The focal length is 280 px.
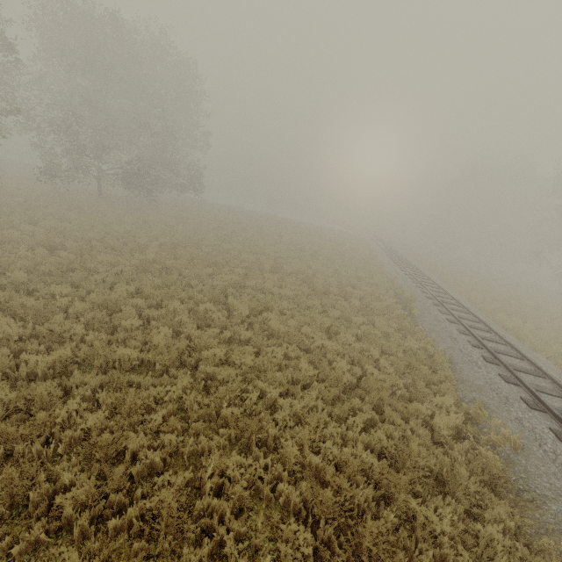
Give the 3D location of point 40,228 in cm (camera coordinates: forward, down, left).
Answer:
(1512, -281, 1292)

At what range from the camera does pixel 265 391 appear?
704 cm

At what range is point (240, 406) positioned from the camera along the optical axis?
6.55m

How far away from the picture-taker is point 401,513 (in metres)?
4.84

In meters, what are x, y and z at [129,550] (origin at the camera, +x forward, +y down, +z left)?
(3.80, 3.64, 2.05)

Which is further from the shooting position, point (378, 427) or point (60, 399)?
point (378, 427)

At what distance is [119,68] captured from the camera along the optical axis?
21.4m

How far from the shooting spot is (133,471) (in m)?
4.50

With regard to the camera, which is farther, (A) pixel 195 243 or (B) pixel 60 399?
(A) pixel 195 243

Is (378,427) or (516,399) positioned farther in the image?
(516,399)

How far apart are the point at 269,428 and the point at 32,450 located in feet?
12.9

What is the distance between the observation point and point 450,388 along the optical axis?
27.6 ft

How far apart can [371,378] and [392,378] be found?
48.9 inches

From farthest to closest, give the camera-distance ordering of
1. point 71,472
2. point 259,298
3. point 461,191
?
point 461,191
point 259,298
point 71,472

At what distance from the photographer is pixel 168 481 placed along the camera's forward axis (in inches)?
186

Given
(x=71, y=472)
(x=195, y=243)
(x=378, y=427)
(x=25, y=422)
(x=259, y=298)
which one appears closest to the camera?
(x=71, y=472)

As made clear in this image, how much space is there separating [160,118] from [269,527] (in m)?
29.7

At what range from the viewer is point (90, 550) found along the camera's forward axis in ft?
12.2

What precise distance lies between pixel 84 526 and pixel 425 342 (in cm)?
1162

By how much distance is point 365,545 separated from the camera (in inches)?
157

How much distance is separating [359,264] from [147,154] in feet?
75.6

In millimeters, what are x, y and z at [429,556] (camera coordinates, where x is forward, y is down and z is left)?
(4227, 4141, -2239)
